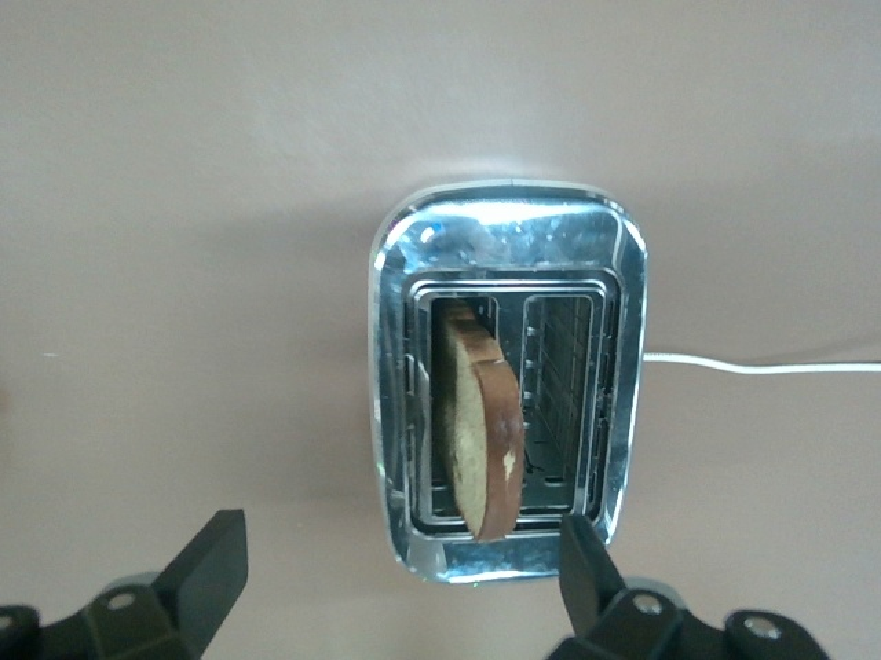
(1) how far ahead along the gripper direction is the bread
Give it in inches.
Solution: about 3.9 inches
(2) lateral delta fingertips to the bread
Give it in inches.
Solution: right 1.1 inches
